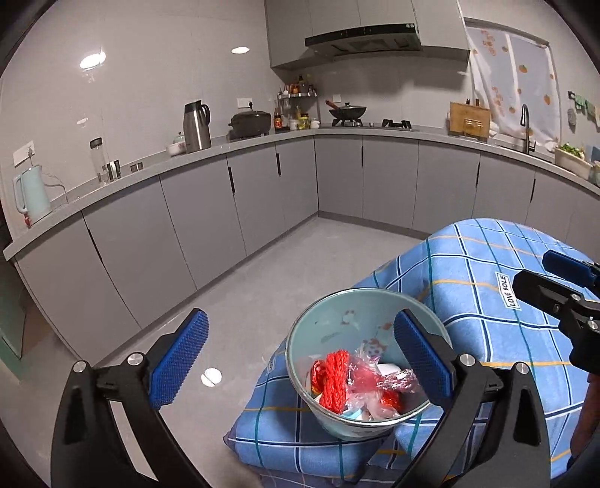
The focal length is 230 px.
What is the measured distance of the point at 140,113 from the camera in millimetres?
1053

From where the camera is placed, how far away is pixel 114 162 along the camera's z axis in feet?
2.619

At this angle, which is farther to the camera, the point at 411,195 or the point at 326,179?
the point at 326,179

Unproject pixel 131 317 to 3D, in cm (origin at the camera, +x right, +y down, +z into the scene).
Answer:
(-81.7, 34.1, 86.0)

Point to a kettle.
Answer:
(32,199)

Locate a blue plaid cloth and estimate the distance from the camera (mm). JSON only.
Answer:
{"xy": [480, 285], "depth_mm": 292}

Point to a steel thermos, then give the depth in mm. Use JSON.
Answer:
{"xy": [197, 126], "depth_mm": 944}

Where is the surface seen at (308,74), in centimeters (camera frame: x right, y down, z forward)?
(8.5, -175.9, 189.6)

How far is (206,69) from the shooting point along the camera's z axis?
4.246 feet

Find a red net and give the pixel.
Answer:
(336, 379)

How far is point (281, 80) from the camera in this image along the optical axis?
1918 millimetres

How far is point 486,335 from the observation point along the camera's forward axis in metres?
0.210

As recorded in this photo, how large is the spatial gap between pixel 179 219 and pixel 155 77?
1.095m

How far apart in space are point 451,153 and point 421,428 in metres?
1.493

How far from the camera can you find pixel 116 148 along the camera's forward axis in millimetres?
1011

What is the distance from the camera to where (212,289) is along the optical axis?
4.292ft

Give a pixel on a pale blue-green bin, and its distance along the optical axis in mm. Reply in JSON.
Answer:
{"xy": [339, 315], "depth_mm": 374}

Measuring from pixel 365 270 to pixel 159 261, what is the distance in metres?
1.138

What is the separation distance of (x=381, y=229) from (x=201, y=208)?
1324 mm

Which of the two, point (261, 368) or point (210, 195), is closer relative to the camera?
point (261, 368)

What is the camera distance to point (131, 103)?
97.1 cm

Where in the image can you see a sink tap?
(527,128)

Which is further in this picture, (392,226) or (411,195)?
(392,226)
